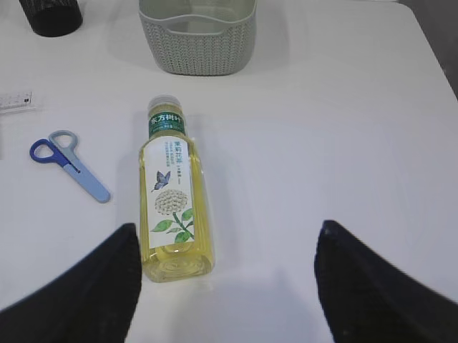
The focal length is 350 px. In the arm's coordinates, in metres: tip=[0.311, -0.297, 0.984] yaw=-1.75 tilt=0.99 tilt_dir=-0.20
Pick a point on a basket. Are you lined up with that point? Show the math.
Basket: pixel (197, 38)
Going straight down, the gripper lands at: (213, 322)
Offset right in the image: about -0.023 m
Offset up in the image: about 0.318 m
Image right, in the arm's axes = (cos(yaw), sin(yaw)) = (cos(-1.75), sin(-1.75)) = (-0.178, -0.984)
Image up, in the arm's axes = (-sin(yaw), cos(yaw)) = (0.984, -0.178)
Move = offset right * image right + offset up * image up = -0.023 * (-0.178, -0.984) + 0.318 * (0.984, -0.178) = (0.317, -0.034) m
Target = tip + move = (0.311, -0.297) + (0.317, -0.034) = (0.628, -0.331) m
Distance to move = sqrt(0.317^2 + (-0.034)^2) = 0.319 m
Lined up (within 0.02 m)? 0.319 >= 0.02, so no
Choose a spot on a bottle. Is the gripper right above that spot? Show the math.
Bottle: pixel (174, 196)
Going straight down, the gripper lands at: (213, 322)
Offset right in the image: about -0.036 m
Offset up in the image: about 0.095 m
Image right, in the arm's axes = (cos(yaw), sin(yaw)) = (cos(-1.75), sin(-1.75)) = (-0.178, -0.984)
Image up, in the arm's axes = (-sin(yaw), cos(yaw)) = (0.984, -0.178)
Move = offset right * image right + offset up * image up = -0.036 * (-0.178, -0.984) + 0.095 * (0.984, -0.178) = (0.100, 0.019) m
Target = tip + move = (0.311, -0.297) + (0.100, 0.019) = (0.411, -0.278) m
Distance to move = sqrt(0.100^2 + 0.019^2) = 0.102 m
Lined up (within 0.02 m)? 0.102 >= 0.02, so no
